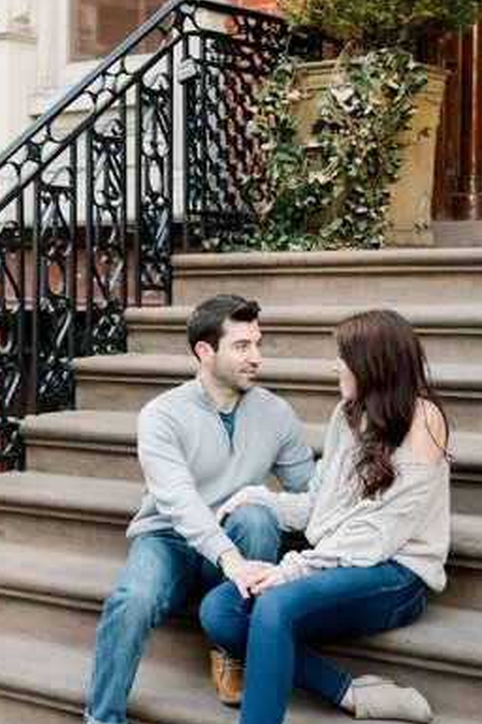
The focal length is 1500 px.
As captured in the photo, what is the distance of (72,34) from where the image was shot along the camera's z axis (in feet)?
29.2

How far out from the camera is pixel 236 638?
404 centimetres

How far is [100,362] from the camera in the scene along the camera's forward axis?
604 cm

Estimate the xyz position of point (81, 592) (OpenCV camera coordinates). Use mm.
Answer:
(-512, 741, 4832)

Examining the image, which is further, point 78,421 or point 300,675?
point 78,421

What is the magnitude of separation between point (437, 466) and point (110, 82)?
4.79m

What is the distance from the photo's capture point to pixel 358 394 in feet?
13.4

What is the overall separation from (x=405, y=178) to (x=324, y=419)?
1.65m

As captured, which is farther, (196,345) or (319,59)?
(319,59)

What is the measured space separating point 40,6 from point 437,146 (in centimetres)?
298

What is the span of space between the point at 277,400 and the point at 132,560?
2.19 feet

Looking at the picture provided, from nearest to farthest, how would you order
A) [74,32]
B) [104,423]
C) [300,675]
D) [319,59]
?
[300,675] → [104,423] → [319,59] → [74,32]

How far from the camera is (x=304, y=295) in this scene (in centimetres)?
614

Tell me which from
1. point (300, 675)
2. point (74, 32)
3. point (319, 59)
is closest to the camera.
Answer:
point (300, 675)

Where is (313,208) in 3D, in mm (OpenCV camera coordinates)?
(319, -676, 6596)

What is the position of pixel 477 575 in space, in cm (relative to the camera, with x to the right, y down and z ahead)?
(68, 61, 434)

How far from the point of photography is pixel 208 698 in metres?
4.31

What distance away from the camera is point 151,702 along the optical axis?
14.0 feet

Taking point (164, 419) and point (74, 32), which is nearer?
point (164, 419)

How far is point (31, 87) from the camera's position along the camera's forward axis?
8.83m

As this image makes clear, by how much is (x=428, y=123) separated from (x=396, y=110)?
29 centimetres

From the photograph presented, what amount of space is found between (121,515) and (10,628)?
1.74ft

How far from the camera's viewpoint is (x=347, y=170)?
6.38 meters
